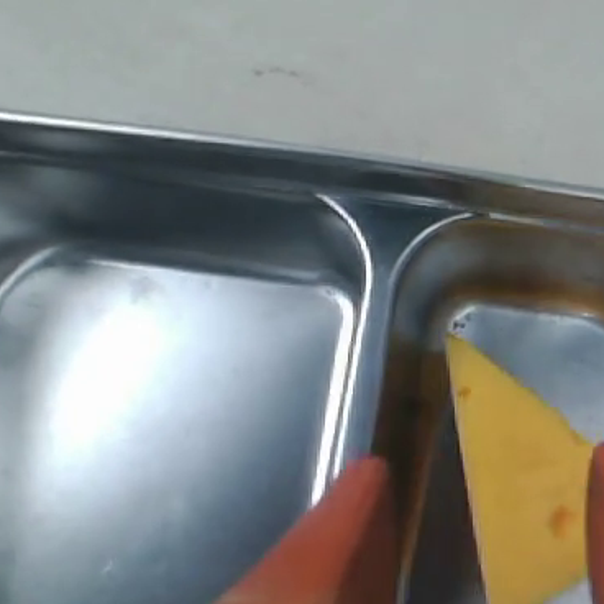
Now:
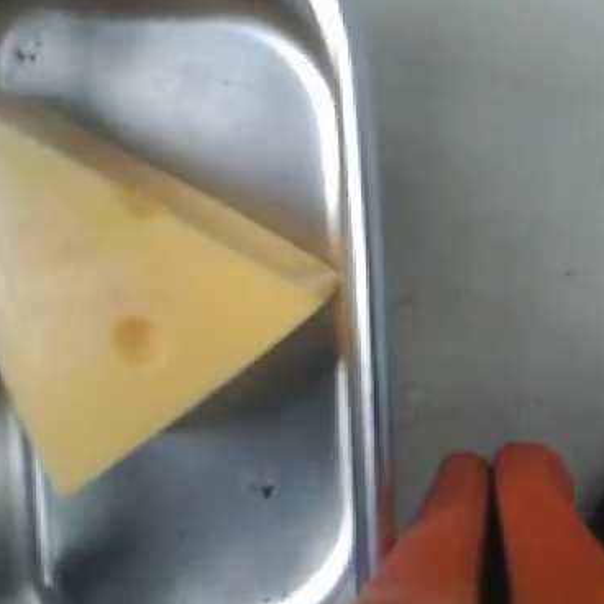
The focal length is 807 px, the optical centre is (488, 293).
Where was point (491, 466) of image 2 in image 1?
on the gripper
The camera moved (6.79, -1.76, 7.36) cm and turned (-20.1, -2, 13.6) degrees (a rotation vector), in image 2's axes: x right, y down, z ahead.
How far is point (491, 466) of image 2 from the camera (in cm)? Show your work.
Match in image 1: it moves with the camera, so can't triangulate
Depth by eye ≈ 11.0 cm
